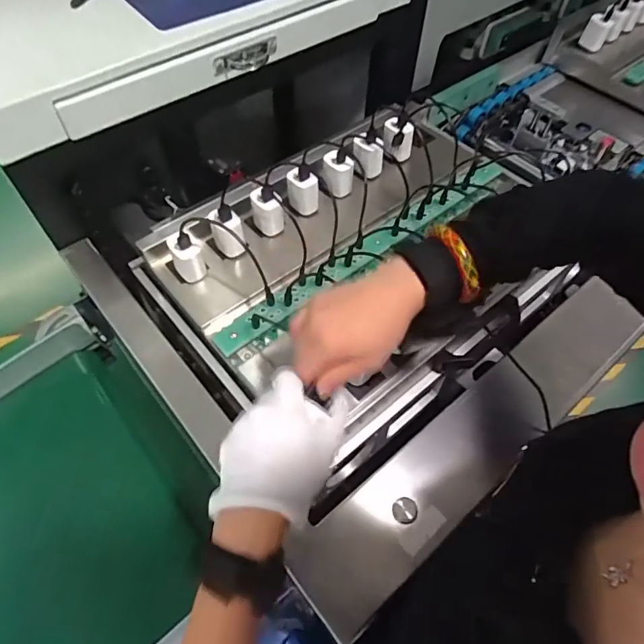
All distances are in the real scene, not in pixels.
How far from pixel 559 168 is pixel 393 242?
52.3 centimetres

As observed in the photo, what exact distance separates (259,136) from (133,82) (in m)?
0.509

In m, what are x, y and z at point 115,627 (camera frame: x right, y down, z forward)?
(-0.330, 0.488, 0.742)

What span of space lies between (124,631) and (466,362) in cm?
69.3

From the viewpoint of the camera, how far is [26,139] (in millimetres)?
512

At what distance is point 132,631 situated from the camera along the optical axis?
745 mm

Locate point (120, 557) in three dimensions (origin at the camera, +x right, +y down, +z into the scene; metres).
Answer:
(-0.346, 0.405, 0.799)

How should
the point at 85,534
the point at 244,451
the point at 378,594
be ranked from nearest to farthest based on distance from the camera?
the point at 244,451, the point at 378,594, the point at 85,534

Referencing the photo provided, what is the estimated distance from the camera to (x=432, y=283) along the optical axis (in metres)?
0.385

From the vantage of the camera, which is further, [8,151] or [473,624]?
[8,151]

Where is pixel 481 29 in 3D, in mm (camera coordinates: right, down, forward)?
(344, -630, 1001)

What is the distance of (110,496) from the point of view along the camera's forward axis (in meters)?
0.839

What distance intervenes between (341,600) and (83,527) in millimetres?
491

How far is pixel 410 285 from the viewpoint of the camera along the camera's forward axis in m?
0.367

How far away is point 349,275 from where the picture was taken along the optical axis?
0.586 m

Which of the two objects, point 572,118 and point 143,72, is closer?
point 143,72

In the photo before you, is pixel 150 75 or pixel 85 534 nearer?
pixel 150 75

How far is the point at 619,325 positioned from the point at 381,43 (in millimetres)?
622

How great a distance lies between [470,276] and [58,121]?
479 millimetres

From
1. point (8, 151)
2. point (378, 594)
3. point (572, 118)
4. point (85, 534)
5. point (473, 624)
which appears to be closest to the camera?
point (473, 624)

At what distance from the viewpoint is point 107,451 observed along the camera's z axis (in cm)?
86.2

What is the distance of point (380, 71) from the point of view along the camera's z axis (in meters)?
0.896

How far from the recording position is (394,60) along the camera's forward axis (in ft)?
2.882
